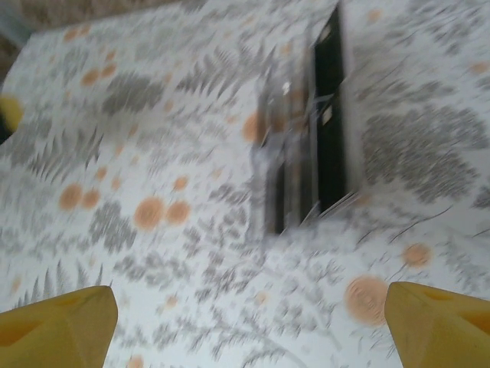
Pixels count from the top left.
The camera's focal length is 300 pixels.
> how far till the fingertips are even with the cards seen at column 328, row 116
[millimeters] Roughly is fine. Number only.
147
> How far left/right must the TCP travel to sit in line with the cards seen at column 328, row 116 in millimeters? Roughly is fine.
right 59
> Which direction along the image's vertical axis must the gripper shift to point at the cards seen at column 328, row 116?
up
